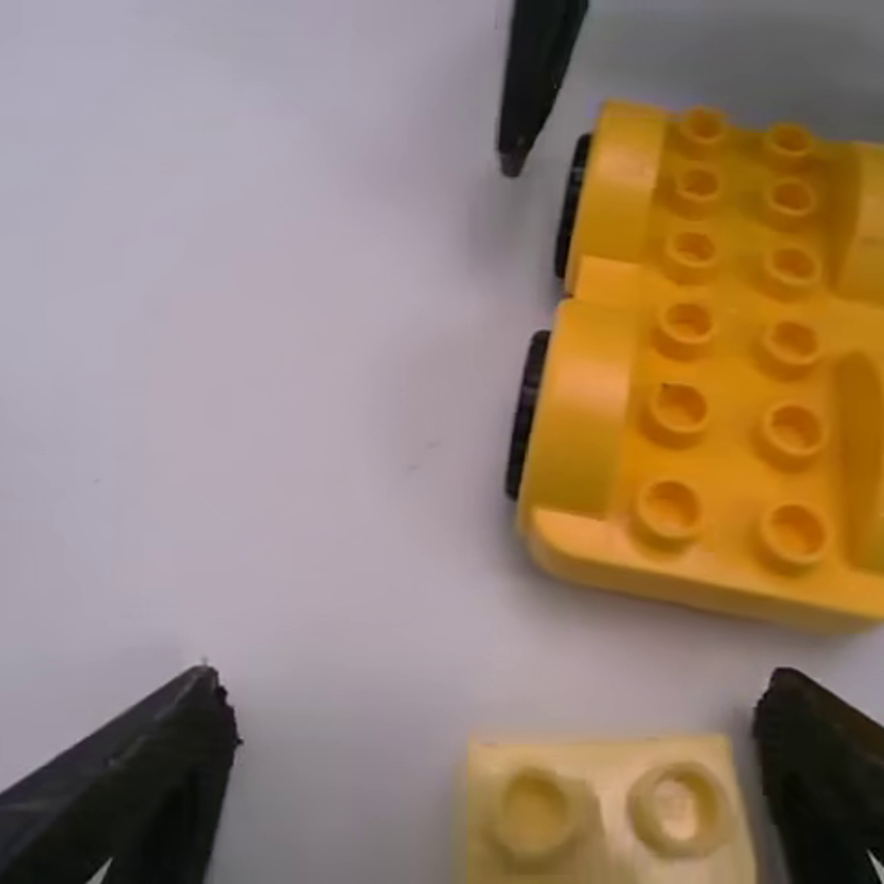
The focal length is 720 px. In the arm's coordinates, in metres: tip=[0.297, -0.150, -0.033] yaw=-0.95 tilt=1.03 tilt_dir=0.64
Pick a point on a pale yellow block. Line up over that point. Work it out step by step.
Pale yellow block: pixel (614, 811)
Where the gripper would land: (489, 723)
Gap right in the picture ≈ 0.014 m
Gap up in the picture ≈ -0.013 m
Picture right, in the arm's axes = (cos(yaw), sin(yaw)) = (cos(-0.95), sin(-0.95)) = (0.582, -0.813)
Picture up, in the arm's axes = (-sin(yaw), cos(yaw)) = (0.813, 0.582)
Move = gap right · picture right + gap up · picture up = 0.014 · (0.582, -0.813) + (-0.013) · (0.813, 0.582) = (-0.002, -0.019) m
New position = tip + move = (0.297, -0.150) + (-0.002, -0.019) = (0.295, -0.169) m
Length of the move = √((-0.002)² + (-0.019)²) = 0.019 m
Already lined up (within 0.02 m)? 0.019 < 0.02, so yes
